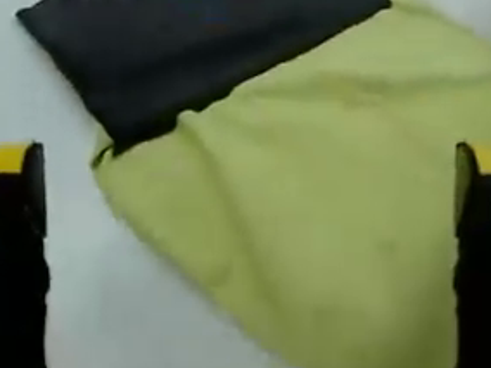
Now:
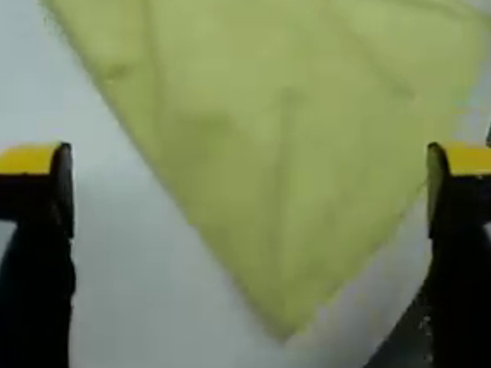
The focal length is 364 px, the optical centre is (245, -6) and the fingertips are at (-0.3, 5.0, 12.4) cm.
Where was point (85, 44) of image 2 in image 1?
[171, 251]
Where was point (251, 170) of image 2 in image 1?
[373, 338]
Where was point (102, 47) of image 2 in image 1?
[192, 250]
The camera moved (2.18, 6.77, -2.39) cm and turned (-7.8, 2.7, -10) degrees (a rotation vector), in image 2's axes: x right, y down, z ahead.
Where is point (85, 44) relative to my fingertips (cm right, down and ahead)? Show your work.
In image 1: (171, 251)
Lens distortion: too large to triangulate
Depth by eye ≈ 17.3 cm
Right of the camera ≈ -8.2 cm
Down from the camera ≈ 2.6 cm
From the fingertips = (right, down, depth) - fingertips = (-8.2, 2.6, 17.3) - (-0.3, 5.0, 12.4) = (-7.9, -2.4, 4.9) cm
Between the fingers? no
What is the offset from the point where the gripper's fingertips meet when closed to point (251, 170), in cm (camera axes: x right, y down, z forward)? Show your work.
In image 1: (373, 338)
Lens distortion: too large to triangulate
Depth by eye ≈ 15.3 cm
Right of the camera ≈ 0.3 cm
Down from the camera ≈ 8.1 cm
From the fingertips = (right, down, depth) - fingertips = (0.3, 8.1, 15.3) - (-0.3, 5.0, 12.4) = (0.6, 3.1, 2.9) cm
Between the fingers? no
